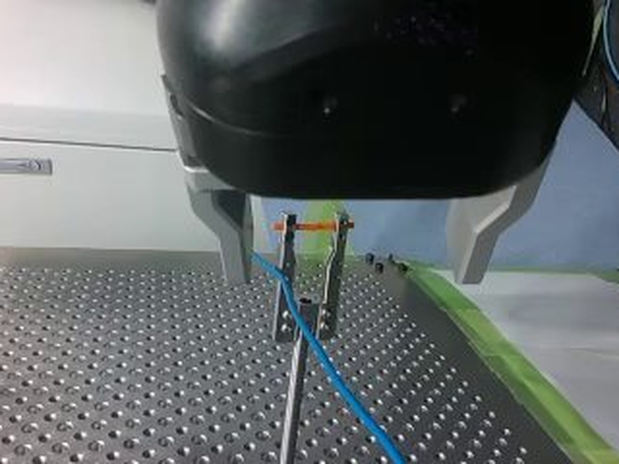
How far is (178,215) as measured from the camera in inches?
43.70

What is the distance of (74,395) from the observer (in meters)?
0.390

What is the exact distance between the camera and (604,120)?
3.685 ft

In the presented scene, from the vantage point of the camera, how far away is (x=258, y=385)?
42.5 centimetres

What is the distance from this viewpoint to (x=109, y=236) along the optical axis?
1.092 meters

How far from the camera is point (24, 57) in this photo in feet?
3.833

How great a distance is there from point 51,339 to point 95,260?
0.563 ft

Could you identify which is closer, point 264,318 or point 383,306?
point 264,318

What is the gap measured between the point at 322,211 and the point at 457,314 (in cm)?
21.5

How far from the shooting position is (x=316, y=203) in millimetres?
717

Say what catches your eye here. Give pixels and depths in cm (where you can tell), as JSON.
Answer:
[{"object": "two-pronged clip", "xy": [283, 290], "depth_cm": 27.0}, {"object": "slim post", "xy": [294, 397], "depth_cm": 29.2}, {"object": "blue cable", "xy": [347, 395]}]

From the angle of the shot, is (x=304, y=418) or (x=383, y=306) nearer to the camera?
(x=304, y=418)

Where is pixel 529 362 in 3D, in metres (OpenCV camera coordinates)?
(0.191, 0.114, 0.511)

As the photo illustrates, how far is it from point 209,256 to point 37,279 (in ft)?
0.599

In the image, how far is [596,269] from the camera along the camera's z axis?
0.813 m

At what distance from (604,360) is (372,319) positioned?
218 mm

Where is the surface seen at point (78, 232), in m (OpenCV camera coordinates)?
(-0.423, 0.002, 1.077)

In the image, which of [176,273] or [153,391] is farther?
[176,273]
